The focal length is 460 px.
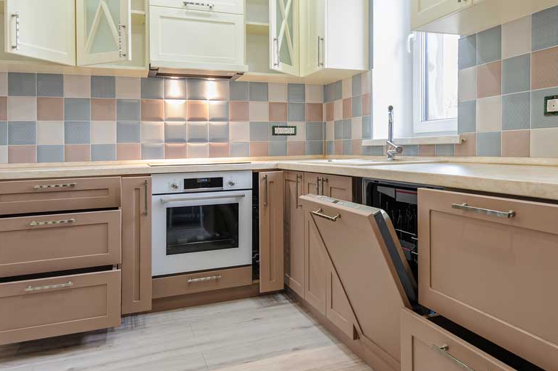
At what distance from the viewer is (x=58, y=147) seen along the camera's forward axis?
3.00 m

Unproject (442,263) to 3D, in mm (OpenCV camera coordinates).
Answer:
(445, 208, 1207)

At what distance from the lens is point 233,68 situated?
297 cm

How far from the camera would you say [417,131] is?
108 inches

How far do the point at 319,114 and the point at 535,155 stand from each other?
2.09 meters

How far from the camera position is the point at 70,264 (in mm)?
2334

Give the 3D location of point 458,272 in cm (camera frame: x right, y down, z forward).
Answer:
(46, 22, 115)

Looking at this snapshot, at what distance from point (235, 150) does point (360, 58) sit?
1.12 meters

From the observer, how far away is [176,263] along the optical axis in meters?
2.70

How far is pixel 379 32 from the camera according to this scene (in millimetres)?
2797

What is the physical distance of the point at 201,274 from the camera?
2759 millimetres

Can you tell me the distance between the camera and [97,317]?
91.6 inches

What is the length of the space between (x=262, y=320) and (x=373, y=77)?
1.58 m

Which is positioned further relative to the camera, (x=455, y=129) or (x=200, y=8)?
(x=200, y=8)

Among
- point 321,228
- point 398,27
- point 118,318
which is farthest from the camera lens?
point 398,27

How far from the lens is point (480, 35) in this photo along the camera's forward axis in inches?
74.8

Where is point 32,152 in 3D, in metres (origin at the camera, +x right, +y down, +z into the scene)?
(-1.49, -0.22, 2.96)

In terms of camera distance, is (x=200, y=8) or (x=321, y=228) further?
(x=200, y=8)

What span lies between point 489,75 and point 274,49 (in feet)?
5.02

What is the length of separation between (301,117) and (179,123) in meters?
0.91

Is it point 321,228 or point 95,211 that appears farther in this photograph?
point 95,211

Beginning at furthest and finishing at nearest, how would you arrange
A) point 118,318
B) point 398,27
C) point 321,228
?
point 398,27 > point 118,318 > point 321,228

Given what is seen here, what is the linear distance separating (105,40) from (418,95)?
1.91 m
